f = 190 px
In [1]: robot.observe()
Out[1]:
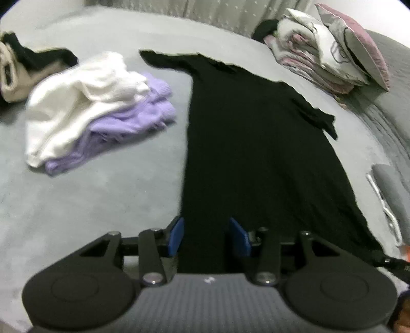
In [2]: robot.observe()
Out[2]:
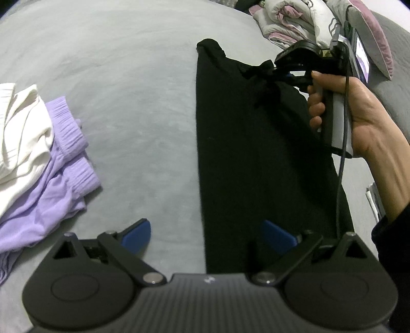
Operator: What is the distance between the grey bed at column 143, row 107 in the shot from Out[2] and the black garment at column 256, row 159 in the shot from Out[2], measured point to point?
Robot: Around 16 centimeters
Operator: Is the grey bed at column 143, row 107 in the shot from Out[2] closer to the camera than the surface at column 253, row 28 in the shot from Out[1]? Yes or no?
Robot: Yes
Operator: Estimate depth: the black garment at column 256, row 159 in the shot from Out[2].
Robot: Around 24 centimeters
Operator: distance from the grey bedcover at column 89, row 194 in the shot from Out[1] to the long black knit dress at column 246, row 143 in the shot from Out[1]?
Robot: Around 22 centimeters
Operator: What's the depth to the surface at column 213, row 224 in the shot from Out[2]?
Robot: Around 18 centimeters
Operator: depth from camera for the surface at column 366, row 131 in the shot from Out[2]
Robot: Around 17 centimeters
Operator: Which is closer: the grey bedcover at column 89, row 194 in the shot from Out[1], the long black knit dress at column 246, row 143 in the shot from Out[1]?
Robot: The grey bedcover
